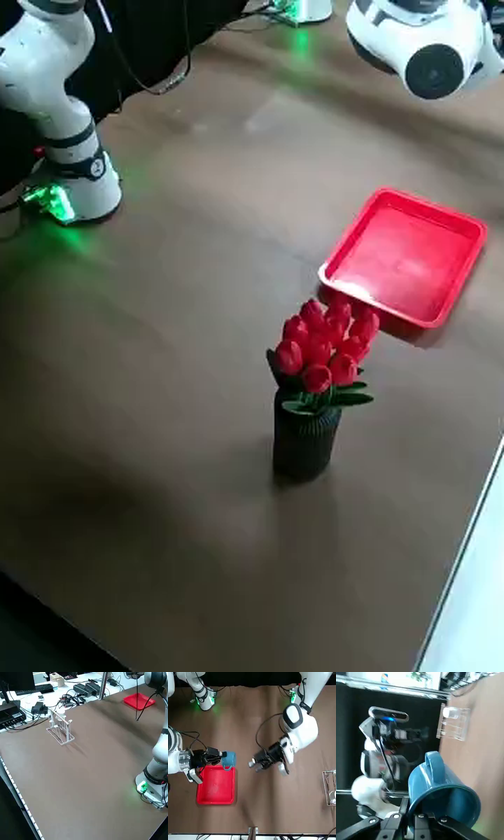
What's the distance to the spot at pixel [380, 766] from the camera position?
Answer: 41.2 cm
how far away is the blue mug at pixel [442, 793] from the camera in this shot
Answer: 19.1 cm
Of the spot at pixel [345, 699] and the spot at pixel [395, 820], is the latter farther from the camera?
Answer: Nope
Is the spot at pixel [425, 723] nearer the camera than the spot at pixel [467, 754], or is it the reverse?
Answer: The spot at pixel [467, 754]
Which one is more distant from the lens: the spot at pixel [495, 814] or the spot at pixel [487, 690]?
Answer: The spot at pixel [487, 690]
